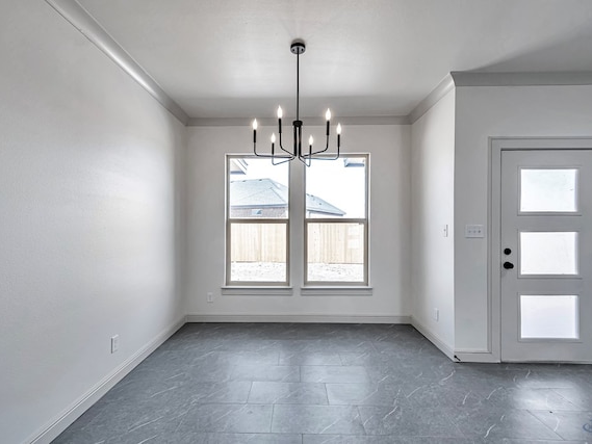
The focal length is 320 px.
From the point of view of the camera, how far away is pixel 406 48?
2.53 metres

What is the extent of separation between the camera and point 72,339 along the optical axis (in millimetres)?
1981

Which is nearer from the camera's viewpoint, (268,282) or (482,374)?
(482,374)

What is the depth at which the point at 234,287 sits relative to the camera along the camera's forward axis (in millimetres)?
4101

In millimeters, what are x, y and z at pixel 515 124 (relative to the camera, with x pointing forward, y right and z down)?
(2989, 2034, -908)

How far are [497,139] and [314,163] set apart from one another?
2.04m

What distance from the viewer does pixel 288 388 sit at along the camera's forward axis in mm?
2462

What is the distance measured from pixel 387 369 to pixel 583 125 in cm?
286

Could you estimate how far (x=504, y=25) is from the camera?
2.24 meters

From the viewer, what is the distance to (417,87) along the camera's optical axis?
10.8 ft

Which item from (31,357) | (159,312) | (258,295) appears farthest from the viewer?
(258,295)

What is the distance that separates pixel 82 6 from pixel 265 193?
104 inches

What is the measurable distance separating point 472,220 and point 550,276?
0.87 meters

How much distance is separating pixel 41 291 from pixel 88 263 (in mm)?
417

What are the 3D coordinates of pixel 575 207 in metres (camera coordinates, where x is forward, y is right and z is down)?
(2.98, 2.58, -0.13)

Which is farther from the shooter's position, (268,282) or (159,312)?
(268,282)

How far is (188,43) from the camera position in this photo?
2.41 metres

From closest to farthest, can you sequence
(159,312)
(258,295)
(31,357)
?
(31,357) < (159,312) < (258,295)

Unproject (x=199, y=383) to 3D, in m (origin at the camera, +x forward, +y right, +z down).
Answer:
(2.53, -0.78, 1.29)

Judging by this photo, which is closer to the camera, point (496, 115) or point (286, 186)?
point (496, 115)

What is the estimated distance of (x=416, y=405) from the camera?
2.27 meters

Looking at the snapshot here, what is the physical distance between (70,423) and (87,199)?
144 cm

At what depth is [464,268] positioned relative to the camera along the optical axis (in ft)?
9.90
